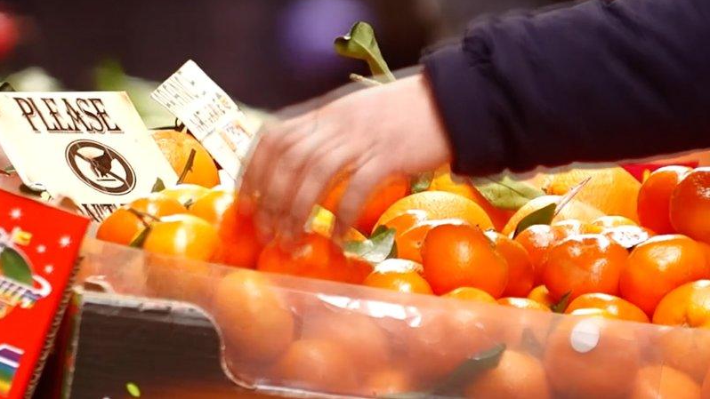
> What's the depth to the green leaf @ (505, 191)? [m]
About 1.30 metres
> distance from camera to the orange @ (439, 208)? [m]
About 1.21 metres
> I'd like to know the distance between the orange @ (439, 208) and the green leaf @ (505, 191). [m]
About 0.10 metres
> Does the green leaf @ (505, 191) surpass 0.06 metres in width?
No
